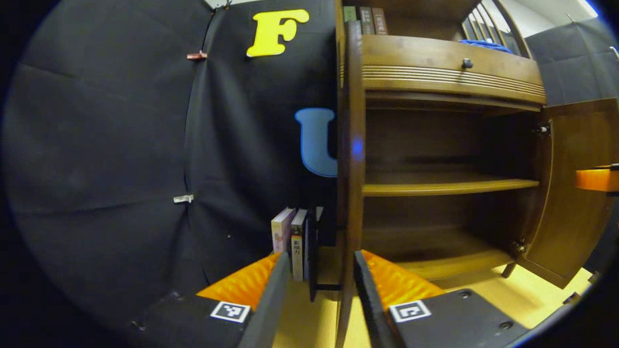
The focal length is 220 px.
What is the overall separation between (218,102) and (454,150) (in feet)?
3.276

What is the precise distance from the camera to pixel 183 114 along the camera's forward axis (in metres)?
0.790

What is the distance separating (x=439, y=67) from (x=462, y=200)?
24.90 inches

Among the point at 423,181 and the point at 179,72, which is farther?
the point at 179,72

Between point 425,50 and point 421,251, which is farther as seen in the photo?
point 421,251

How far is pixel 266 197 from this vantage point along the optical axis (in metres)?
0.932

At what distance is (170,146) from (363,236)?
0.855 metres

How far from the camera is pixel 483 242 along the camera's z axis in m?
0.552

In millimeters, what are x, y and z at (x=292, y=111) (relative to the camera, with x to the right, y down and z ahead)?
(-73, -289, 849)

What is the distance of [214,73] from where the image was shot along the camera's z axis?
2.731 feet

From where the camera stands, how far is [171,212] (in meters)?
0.755

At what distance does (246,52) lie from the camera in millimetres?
815

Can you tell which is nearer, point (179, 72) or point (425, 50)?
point (425, 50)

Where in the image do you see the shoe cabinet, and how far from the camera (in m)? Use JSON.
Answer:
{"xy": [450, 81], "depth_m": 0.344}

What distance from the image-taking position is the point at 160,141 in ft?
2.220

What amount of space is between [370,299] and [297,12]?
46.10 inches

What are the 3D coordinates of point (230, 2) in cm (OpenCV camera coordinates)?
(-46.6, -106.0, 77.0)

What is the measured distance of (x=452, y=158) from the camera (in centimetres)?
66.6
